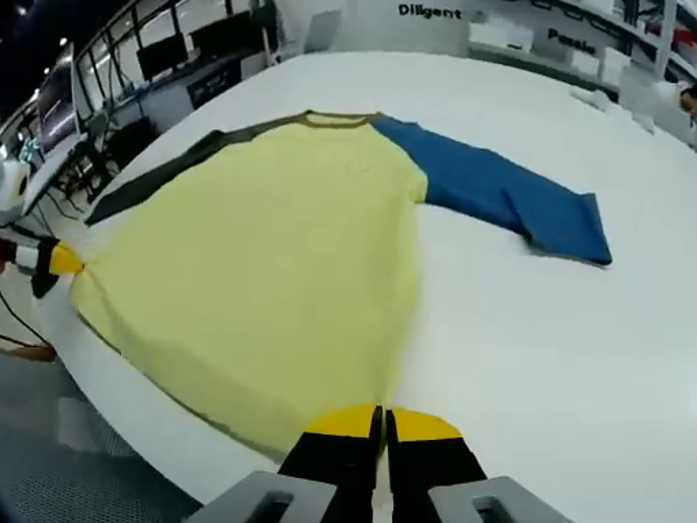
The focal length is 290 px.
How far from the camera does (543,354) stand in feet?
0.52

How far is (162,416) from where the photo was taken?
15.9cm

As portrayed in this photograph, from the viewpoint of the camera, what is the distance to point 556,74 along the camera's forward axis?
59.26 inches

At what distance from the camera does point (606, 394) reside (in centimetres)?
12.5

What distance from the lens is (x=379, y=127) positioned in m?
0.36

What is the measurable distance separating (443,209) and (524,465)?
224 millimetres

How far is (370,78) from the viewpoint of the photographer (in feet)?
1.88

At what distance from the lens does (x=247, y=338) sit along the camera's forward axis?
0.18m

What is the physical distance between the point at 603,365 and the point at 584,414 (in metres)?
0.04

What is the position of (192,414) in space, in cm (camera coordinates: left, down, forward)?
(11.1, 10.3, 15.7)

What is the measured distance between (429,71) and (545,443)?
2.574 feet

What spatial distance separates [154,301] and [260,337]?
0.11 meters

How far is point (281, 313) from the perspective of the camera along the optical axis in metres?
0.19

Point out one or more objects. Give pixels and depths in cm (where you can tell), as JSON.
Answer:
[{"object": "garment", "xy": [267, 274], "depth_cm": 21.3}, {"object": "blue sleeve", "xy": [511, 198], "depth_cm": 25.3}, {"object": "table", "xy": [633, 342]}, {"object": "grey sleeve", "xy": [164, 173], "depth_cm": 38.2}]

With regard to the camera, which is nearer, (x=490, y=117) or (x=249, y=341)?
(x=249, y=341)

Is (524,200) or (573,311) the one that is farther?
(524,200)

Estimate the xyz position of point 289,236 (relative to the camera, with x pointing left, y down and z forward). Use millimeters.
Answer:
(50, -21, 238)

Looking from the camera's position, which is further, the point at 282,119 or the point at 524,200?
the point at 282,119
